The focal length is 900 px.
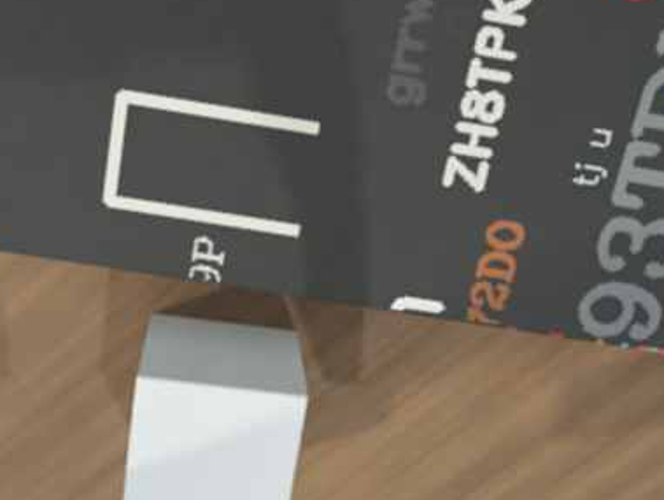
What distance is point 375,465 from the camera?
0.618 feet

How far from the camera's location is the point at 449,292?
0.167 m

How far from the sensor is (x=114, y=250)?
158 millimetres

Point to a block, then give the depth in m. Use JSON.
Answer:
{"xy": [214, 428], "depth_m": 0.150}

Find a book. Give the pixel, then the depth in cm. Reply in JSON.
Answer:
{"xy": [391, 44], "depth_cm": 15.2}

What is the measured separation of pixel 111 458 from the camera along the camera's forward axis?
0.182 meters

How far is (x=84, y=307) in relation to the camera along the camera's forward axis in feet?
0.562

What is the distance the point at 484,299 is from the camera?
168 mm

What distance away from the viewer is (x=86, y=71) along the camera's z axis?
0.148 meters
